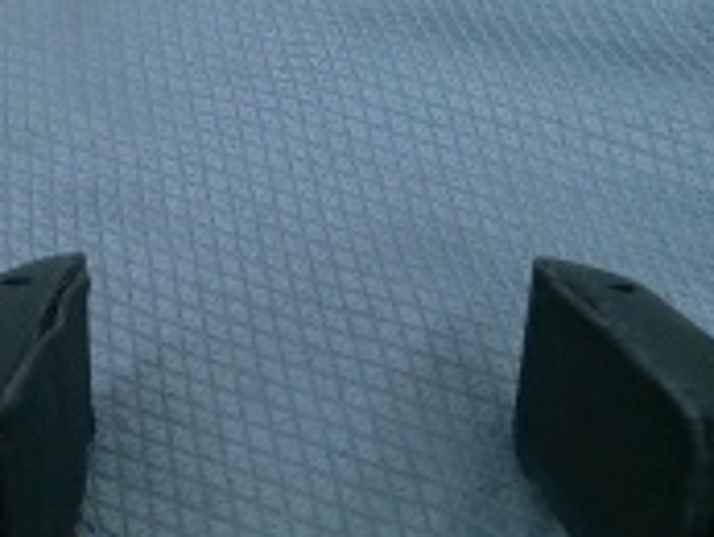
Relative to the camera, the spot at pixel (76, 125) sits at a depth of 12.8 cm.
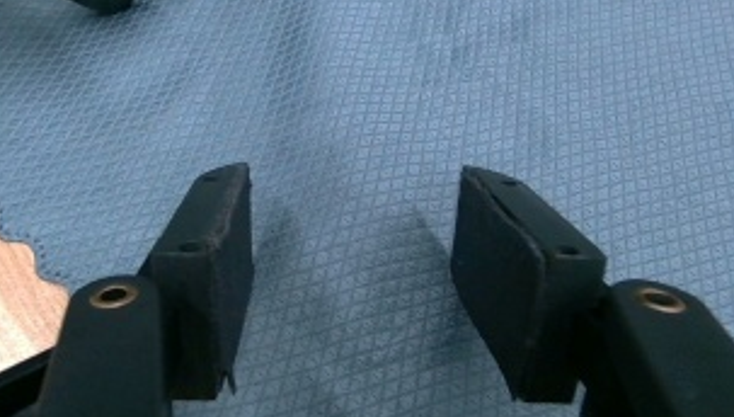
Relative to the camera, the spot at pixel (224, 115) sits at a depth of 12.5 cm.
